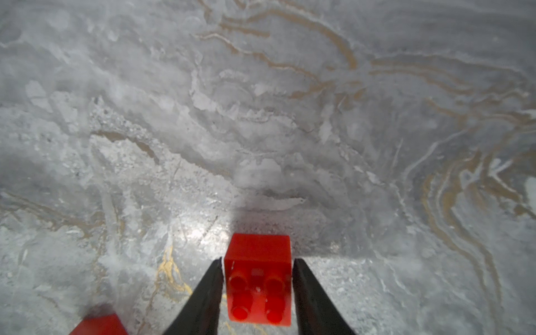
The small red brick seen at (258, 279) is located 1 cm from the end effector's fingertips.
